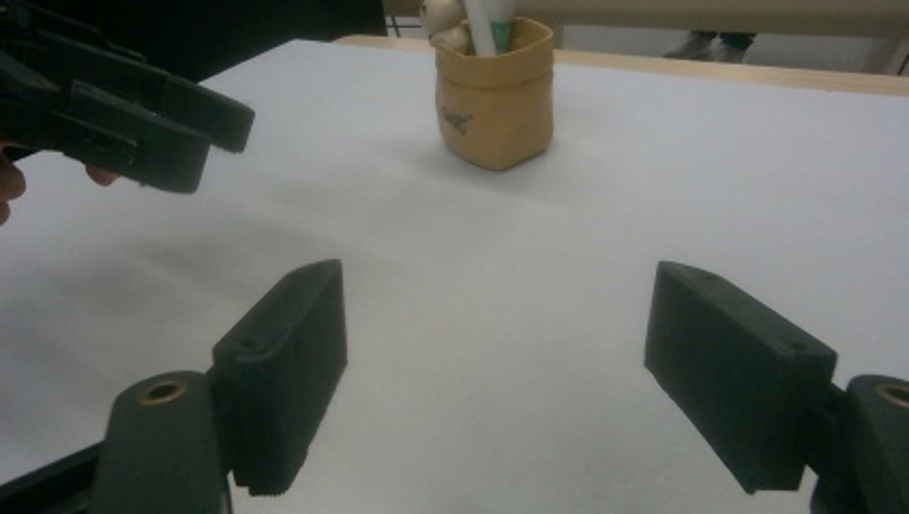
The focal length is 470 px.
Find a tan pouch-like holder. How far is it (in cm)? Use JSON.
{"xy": [494, 91], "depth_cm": 27.8}
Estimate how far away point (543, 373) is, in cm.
19.5
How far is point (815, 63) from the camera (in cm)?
187.9
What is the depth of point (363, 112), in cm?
41.7
